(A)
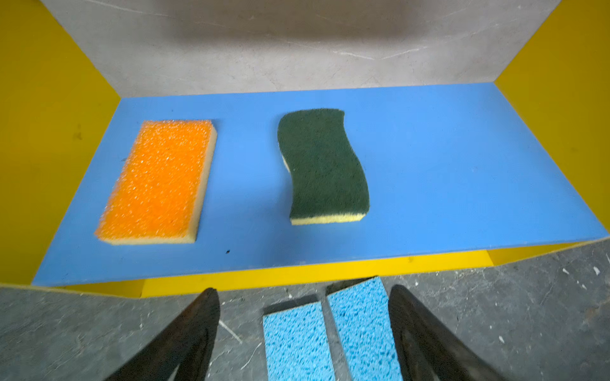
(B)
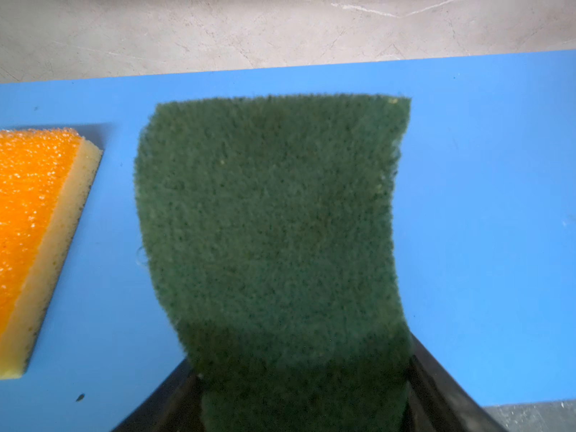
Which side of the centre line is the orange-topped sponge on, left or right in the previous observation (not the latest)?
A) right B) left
B)
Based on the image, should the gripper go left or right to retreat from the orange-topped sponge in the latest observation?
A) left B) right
B)
